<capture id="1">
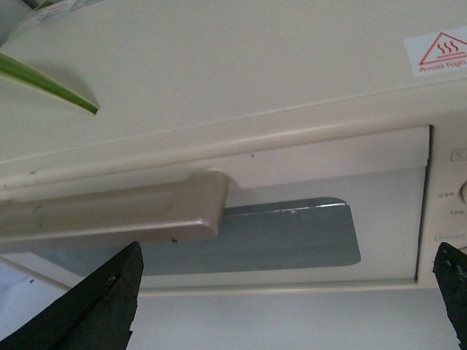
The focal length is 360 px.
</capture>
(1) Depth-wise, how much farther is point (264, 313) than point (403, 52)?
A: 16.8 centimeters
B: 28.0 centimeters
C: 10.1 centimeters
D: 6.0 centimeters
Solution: A
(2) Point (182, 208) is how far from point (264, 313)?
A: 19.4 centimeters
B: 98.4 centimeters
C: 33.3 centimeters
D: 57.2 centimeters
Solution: A
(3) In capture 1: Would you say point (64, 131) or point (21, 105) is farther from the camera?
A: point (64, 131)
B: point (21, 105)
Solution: B
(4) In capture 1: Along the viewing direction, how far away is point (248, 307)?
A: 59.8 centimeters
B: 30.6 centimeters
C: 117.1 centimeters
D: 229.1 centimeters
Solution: B
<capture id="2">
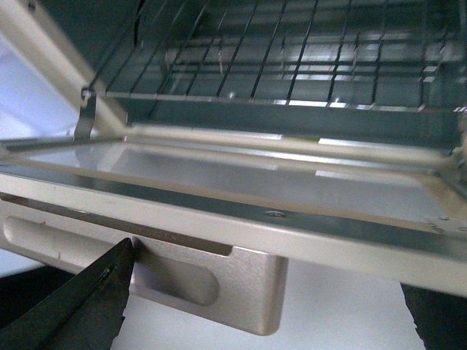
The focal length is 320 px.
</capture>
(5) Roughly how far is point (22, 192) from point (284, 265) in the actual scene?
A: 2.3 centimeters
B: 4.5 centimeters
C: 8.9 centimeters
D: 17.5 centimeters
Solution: C
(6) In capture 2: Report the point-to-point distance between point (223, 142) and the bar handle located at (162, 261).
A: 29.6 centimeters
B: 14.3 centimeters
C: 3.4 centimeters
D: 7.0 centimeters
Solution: B
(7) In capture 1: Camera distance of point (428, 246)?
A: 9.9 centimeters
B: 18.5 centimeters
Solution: B
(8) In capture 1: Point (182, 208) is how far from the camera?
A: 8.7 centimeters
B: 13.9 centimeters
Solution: B
